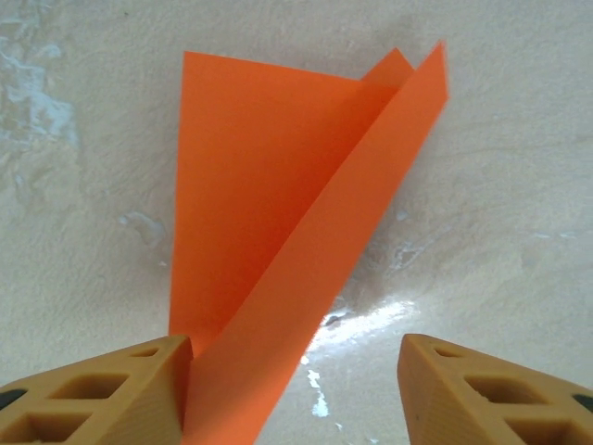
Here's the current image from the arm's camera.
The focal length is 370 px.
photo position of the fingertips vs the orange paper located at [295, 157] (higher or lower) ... Lower.
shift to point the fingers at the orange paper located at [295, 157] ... 0.0 inches to the left, 1.7 inches up.
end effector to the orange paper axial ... 1.1 inches.
